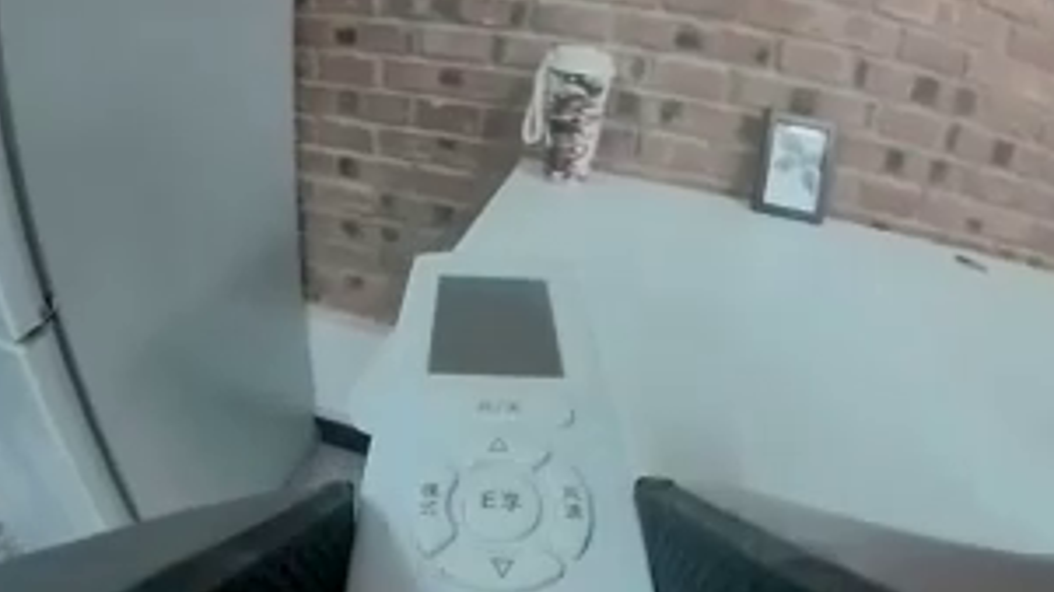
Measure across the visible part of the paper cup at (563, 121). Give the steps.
Physical size ≈ 17.2 cm
Edge pixels: (551, 172), (583, 46)
Size in pixels = √((583 - 551)² + (172 - 46)²) = 130 px
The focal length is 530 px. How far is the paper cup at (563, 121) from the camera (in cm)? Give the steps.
Distance from the camera = focal length · physical size / size in pixels = 530 · 17.2 / 130 = 70.1 cm
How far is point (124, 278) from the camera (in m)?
0.523
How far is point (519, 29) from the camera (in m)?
0.754
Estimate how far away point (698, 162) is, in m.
0.768
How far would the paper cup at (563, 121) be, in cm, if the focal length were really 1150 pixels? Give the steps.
Distance from the camera = focal length · physical size / size in pixels = 1150 · 17.2 / 130 = 152.2 cm
